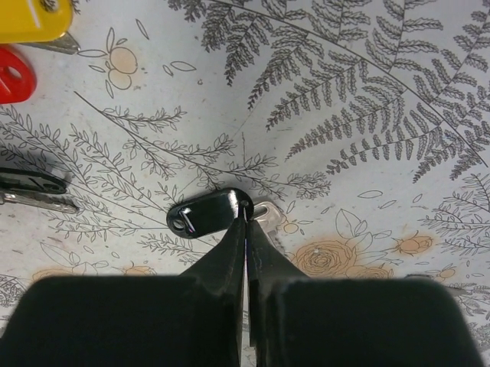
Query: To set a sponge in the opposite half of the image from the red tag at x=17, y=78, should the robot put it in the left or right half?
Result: Right
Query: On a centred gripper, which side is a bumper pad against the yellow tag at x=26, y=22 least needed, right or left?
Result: Right
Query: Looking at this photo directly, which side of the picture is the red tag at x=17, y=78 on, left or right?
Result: Left
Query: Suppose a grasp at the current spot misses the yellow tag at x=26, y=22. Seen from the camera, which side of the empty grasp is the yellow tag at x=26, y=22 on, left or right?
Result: Left
